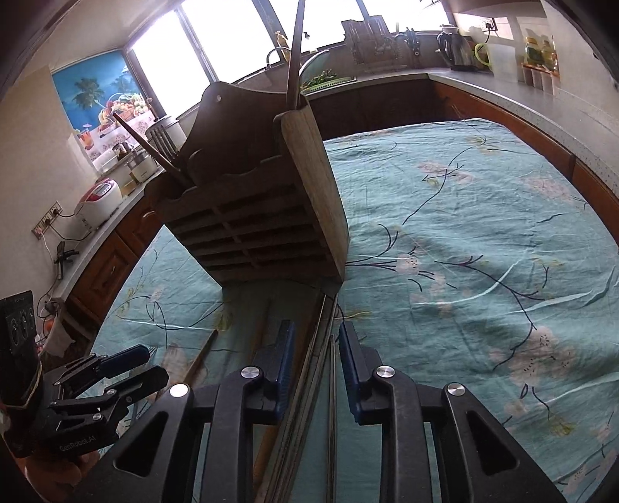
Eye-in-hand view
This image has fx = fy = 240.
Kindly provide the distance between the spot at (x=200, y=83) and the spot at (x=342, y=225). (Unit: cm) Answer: 222.6 cm.
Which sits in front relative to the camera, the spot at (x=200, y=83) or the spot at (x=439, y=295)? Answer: The spot at (x=439, y=295).
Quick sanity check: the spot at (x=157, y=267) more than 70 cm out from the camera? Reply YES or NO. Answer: NO.
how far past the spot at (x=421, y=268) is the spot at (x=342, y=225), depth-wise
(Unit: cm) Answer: 3.1 cm.
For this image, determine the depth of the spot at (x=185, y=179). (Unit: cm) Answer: 19.2 cm.
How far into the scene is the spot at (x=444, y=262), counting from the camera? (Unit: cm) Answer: 17.5 cm.
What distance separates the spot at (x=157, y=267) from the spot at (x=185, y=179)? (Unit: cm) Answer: 24.0 cm.
